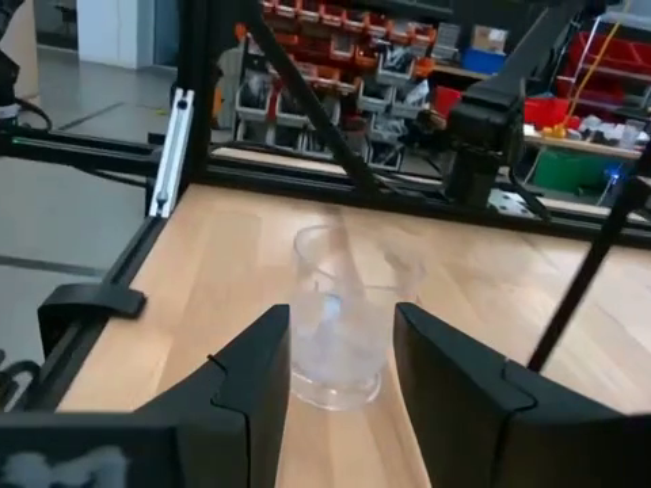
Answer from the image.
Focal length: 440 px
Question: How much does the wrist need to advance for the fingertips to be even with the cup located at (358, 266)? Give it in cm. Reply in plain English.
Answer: The cup located at (358, 266) lies ahead of the gripper tips, along the gripper axis, by 27.8 centimetres.

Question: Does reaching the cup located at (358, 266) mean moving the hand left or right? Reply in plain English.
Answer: Compared with the jaws, the cup located at (358, 266) is off to the right.

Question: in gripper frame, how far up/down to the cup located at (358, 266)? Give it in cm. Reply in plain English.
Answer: The up/down move of the end effector in its own frame that lines it up with the cup located at (358, 266) is 10.5 centimetres down.

